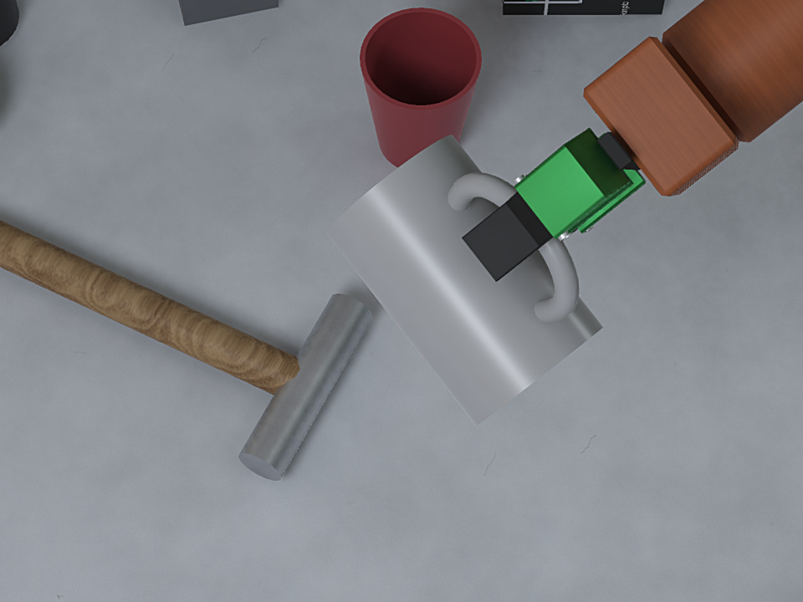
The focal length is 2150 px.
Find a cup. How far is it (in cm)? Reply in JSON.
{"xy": [418, 75], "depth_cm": 127.4}
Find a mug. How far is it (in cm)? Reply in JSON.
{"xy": [453, 287], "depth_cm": 87.2}
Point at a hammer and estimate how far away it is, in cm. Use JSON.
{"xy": [208, 341], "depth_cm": 120.0}
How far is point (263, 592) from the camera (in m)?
1.16
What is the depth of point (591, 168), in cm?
81.0
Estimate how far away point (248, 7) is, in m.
1.32
